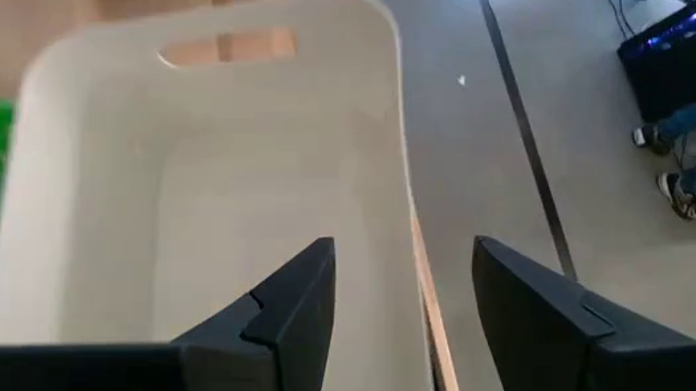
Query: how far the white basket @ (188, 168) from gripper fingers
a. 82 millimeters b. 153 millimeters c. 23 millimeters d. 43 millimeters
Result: b. 153 millimeters
